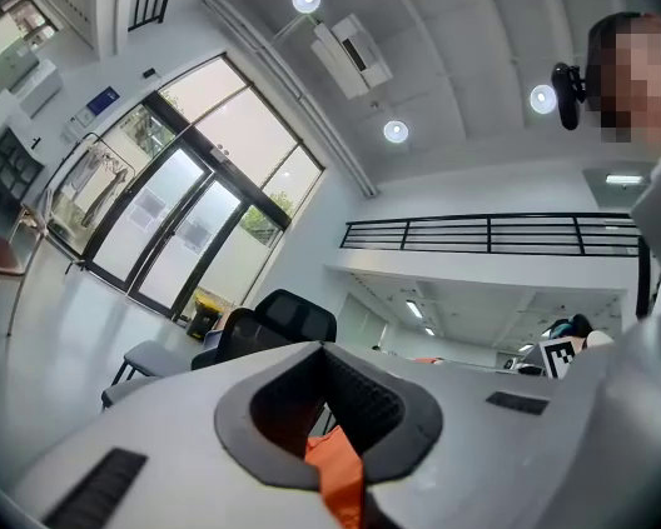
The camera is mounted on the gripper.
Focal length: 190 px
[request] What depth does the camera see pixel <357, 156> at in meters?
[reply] approximately 4.7 meters
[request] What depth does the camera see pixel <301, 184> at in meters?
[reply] approximately 4.1 meters
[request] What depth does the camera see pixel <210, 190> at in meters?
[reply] approximately 2.7 meters
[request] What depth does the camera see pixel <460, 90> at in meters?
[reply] approximately 2.6 meters
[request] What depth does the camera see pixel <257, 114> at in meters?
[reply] approximately 3.1 meters
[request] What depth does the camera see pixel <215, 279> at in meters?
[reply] approximately 3.0 meters
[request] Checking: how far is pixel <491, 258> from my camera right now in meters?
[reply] approximately 2.3 meters
